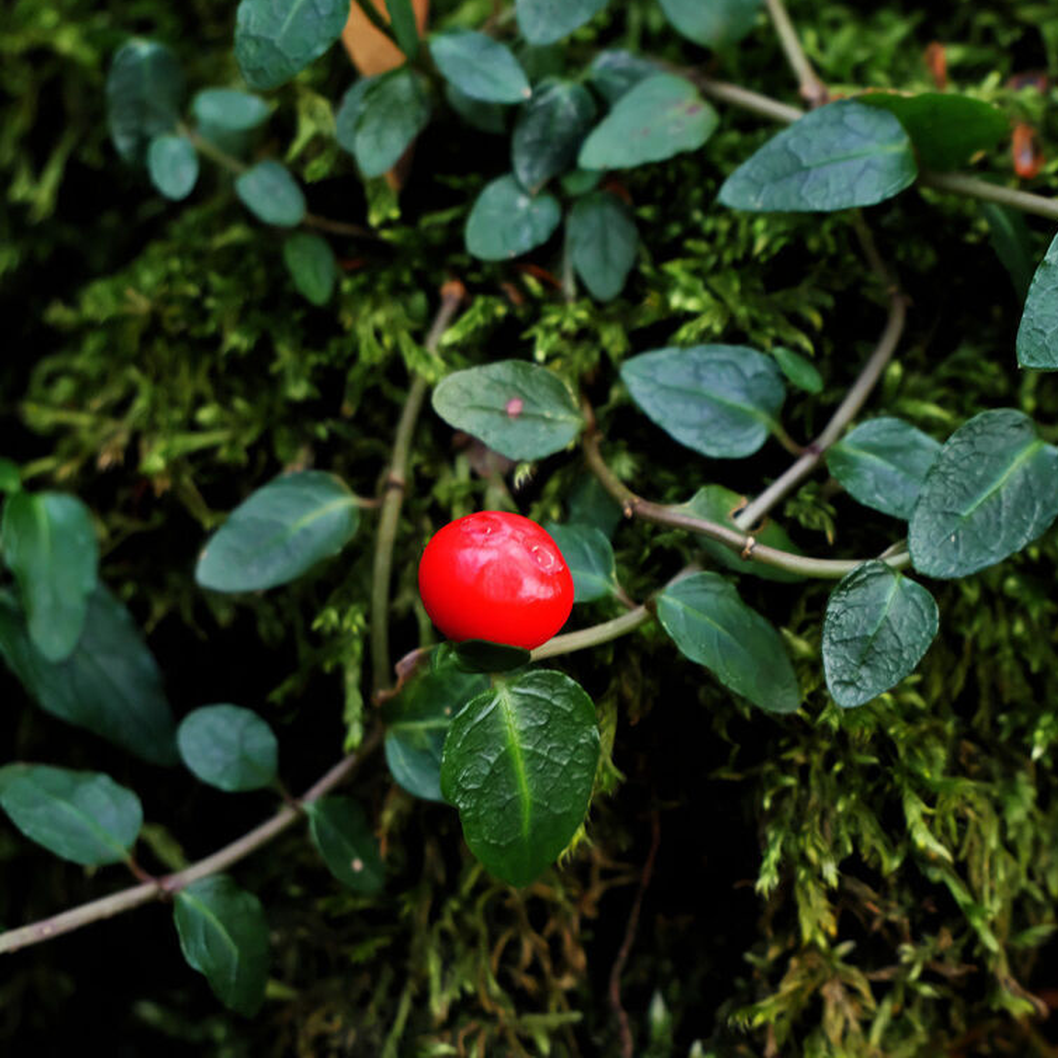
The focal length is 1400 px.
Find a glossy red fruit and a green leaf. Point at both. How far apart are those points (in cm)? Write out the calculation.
Glossy red fruit: at (496, 580), depth: about 7.6 cm
Green leaf: at (522, 771), depth: about 7.9 cm
Gap in the image plane: about 1.1 cm
Depth gap = 7.9 - 7.6 = 0.3 cm
Straight-line distance = sqrt(gap in the image plane^2 + depth gap^2) = sqrt(1.1^2 + 0.3^2) = 1.1 cm
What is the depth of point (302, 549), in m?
0.102
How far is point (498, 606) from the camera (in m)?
0.076
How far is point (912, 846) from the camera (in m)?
0.096
